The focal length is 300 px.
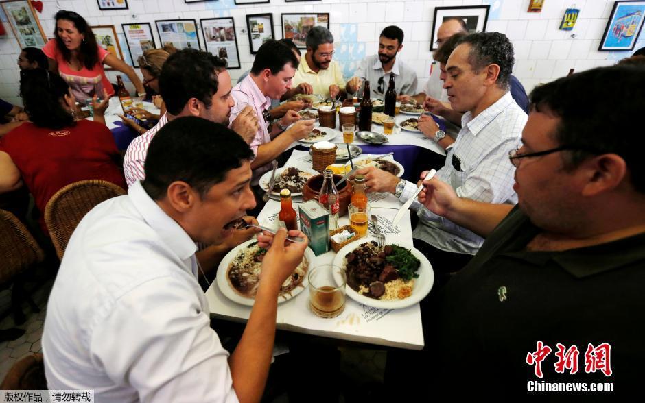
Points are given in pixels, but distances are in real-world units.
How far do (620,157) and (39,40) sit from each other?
8.29 meters

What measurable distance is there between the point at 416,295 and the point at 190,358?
853 millimetres

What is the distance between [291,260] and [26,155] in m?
2.40

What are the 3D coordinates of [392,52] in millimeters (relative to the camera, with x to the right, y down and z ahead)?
(993, -2129, 4215)

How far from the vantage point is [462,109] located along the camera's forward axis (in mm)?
2113

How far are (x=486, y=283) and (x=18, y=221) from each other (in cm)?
292

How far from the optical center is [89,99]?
3.75 m

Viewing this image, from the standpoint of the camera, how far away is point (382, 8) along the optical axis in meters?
4.58

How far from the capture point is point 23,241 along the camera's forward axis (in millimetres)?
2160

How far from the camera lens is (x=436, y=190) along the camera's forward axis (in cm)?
172

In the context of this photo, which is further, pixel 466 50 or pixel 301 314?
pixel 466 50

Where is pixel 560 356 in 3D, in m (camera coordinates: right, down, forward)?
(0.68, 0.44, 0.84)

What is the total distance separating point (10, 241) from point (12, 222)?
0.48 feet

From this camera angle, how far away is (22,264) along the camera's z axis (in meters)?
2.18

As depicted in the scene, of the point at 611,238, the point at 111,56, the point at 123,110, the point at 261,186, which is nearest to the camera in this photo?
the point at 611,238

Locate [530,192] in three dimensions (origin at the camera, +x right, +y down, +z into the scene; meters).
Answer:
(0.70, -0.03, 1.00)

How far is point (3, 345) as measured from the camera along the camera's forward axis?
239 centimetres

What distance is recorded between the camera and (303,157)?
2.59 meters

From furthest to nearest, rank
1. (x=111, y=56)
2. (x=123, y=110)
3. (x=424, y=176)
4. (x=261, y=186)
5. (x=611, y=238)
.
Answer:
(x=111, y=56) → (x=123, y=110) → (x=261, y=186) → (x=424, y=176) → (x=611, y=238)

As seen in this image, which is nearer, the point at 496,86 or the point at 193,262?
the point at 193,262

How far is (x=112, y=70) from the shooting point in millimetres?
5793

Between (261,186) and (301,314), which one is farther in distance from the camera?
(261,186)

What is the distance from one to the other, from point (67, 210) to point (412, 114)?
3.34m
